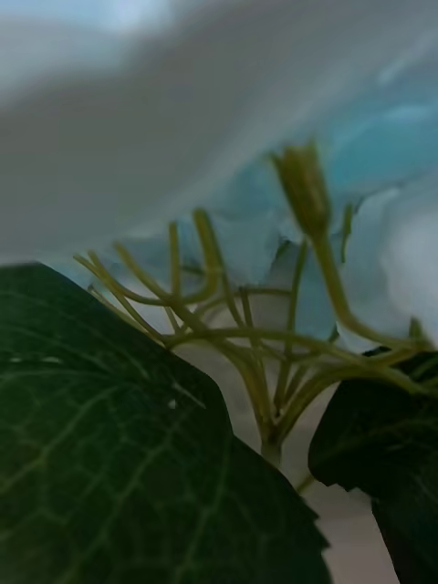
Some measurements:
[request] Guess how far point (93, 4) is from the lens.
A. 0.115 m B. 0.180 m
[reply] A
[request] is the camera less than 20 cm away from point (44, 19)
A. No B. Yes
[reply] B
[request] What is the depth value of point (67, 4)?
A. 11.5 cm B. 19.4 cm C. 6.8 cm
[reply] A
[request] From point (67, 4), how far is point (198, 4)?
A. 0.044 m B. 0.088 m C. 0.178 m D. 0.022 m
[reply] A
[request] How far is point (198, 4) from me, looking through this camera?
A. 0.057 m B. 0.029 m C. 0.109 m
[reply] C
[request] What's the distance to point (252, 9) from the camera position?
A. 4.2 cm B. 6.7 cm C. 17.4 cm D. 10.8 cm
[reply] D
